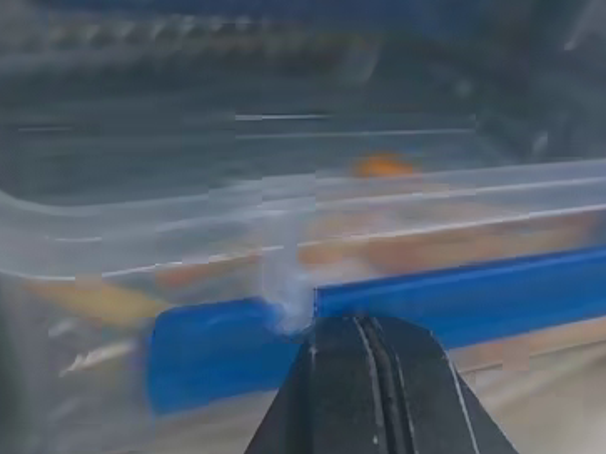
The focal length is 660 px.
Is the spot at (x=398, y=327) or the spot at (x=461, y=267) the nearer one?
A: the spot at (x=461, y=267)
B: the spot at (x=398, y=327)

B

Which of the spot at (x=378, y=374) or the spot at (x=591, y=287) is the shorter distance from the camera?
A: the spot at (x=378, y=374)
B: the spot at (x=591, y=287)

A

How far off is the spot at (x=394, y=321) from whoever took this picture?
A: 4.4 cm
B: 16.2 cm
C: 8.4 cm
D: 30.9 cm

C

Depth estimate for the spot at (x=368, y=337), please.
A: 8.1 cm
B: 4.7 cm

A

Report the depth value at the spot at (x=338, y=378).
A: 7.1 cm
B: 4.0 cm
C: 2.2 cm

A

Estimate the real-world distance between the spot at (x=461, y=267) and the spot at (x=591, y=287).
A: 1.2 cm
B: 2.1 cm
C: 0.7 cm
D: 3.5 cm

D

